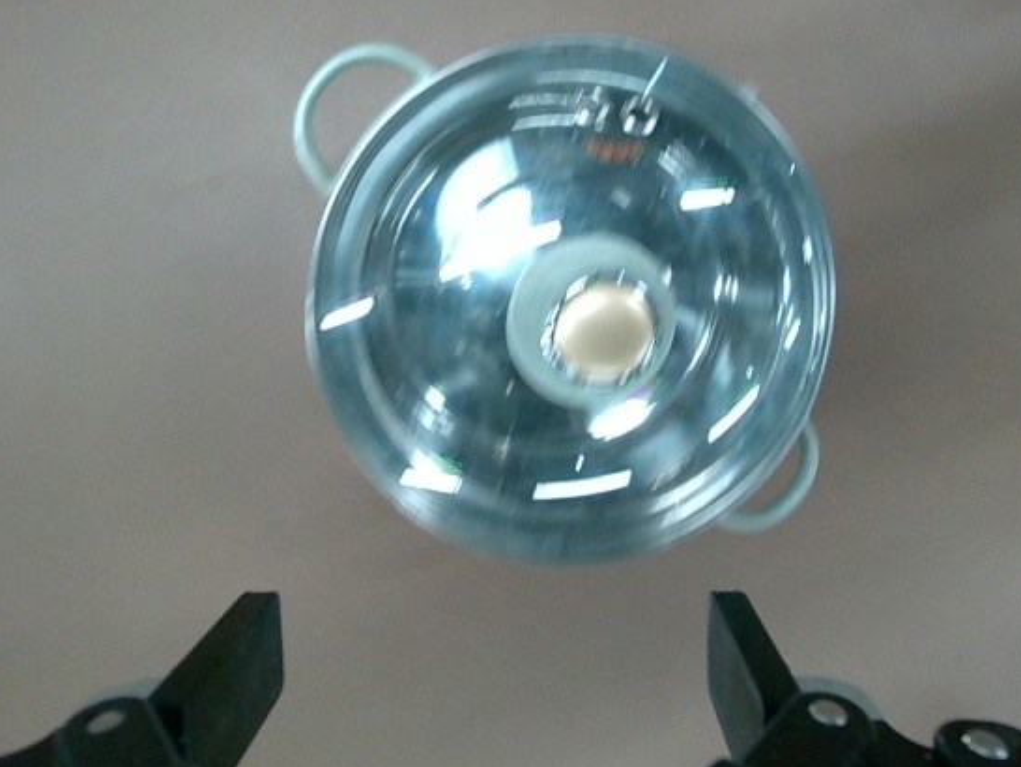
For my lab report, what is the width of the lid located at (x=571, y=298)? 241 millimetres
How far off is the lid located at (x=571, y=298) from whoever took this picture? 282 millimetres
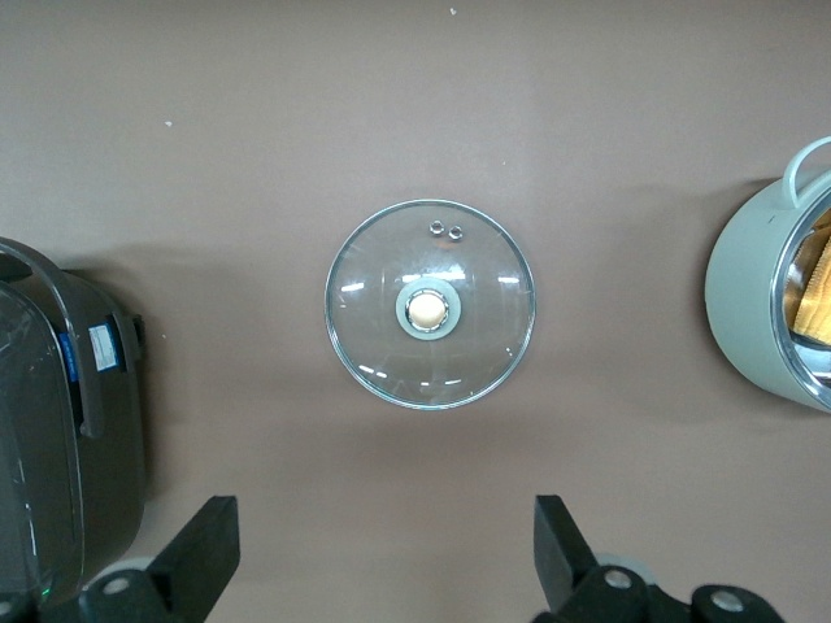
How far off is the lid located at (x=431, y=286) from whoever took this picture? 537 millimetres
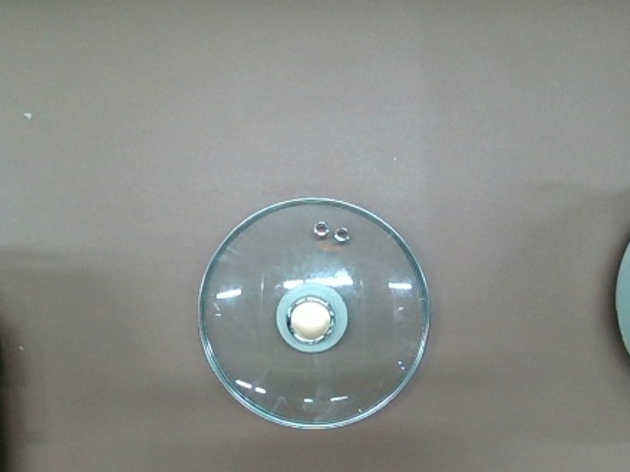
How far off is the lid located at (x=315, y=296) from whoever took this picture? 535 millimetres
